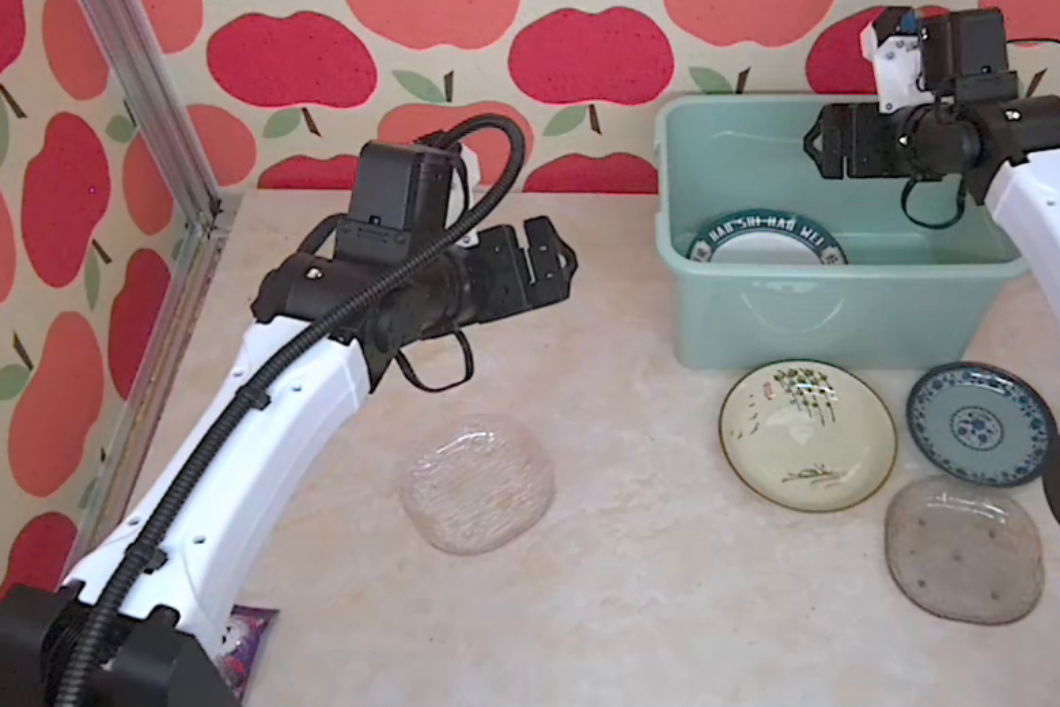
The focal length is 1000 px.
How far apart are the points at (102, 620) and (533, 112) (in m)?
0.840
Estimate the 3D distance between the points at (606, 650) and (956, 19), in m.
0.602
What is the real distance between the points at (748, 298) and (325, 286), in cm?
59.8
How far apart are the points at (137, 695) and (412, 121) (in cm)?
85.1
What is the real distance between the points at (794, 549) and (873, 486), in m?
0.098
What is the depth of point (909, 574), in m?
0.921
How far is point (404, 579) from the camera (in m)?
0.929
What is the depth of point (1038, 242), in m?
0.671
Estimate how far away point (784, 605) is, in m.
0.910
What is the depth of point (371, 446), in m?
1.026
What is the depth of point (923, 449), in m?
1.001
